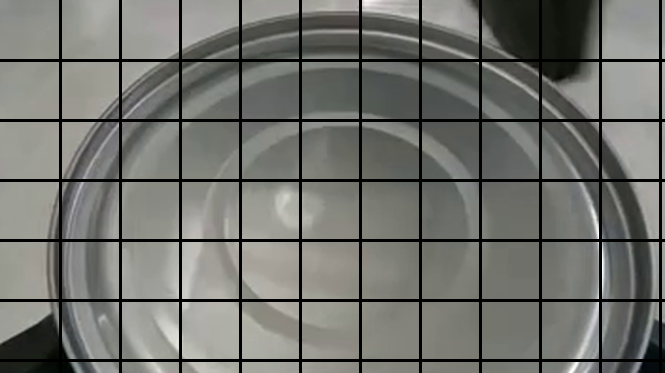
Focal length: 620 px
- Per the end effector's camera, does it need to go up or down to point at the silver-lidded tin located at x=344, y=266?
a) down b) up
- b
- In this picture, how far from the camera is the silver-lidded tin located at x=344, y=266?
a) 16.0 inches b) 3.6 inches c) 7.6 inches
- b
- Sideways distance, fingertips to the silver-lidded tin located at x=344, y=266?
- 0.1 inches to the left
